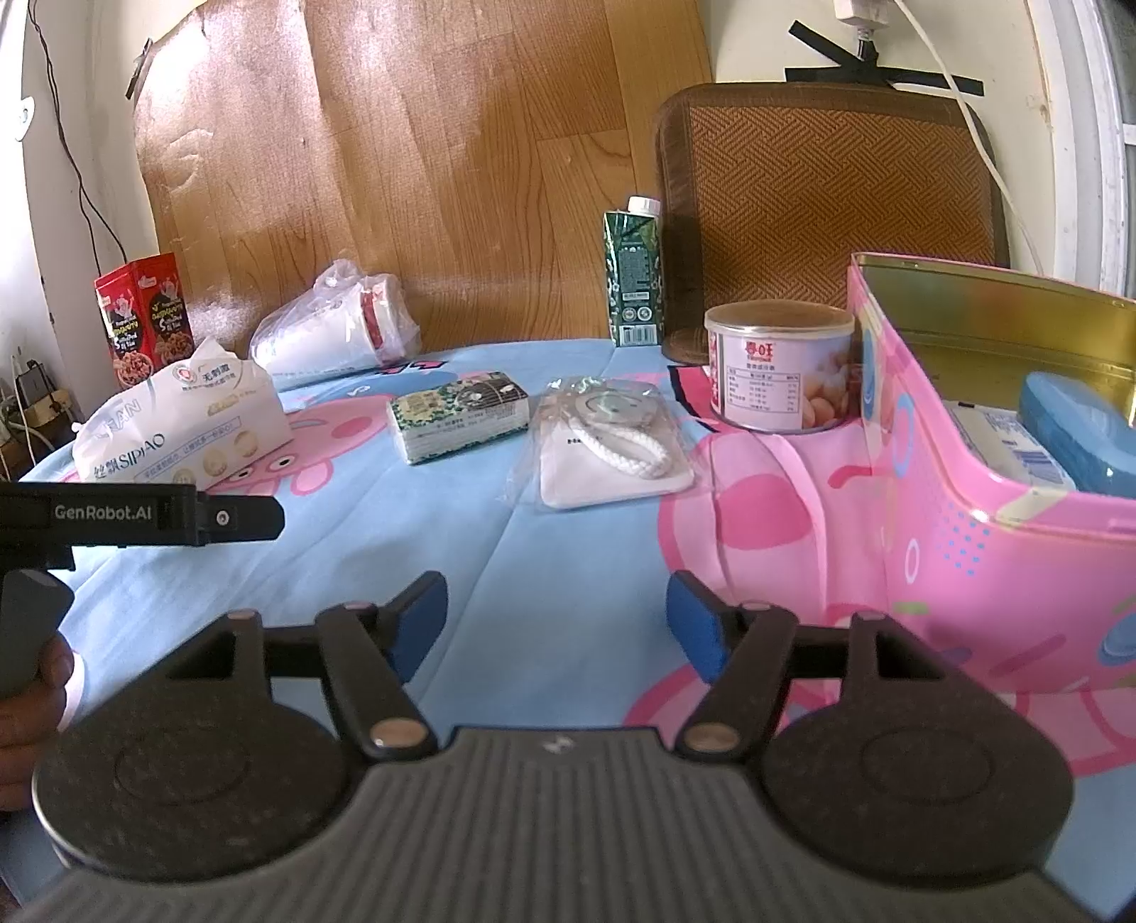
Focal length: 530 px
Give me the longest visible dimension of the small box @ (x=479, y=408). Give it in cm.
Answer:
7.6
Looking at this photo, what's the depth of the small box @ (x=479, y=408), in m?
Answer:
0.284
